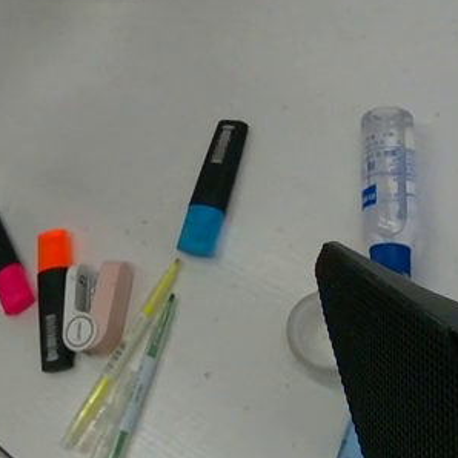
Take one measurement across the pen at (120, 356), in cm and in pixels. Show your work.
Actual size ~ 14.2 cm
Opposite edges: (65, 446), (179, 263)
Apparent size = sqrt((179 - 65)**2 + (446 - 263)**2) = 216 px
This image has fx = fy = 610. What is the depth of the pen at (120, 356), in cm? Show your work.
Distance = focal length * actual size / apparent size = 610 * 14.2 / 216 = 40.1 cm
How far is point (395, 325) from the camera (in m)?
0.10
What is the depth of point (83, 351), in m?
0.40
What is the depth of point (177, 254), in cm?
42.9
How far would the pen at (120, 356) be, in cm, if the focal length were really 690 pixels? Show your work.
Distance = focal length * actual size / apparent size = 690 * 14.2 / 216 = 45.4 cm
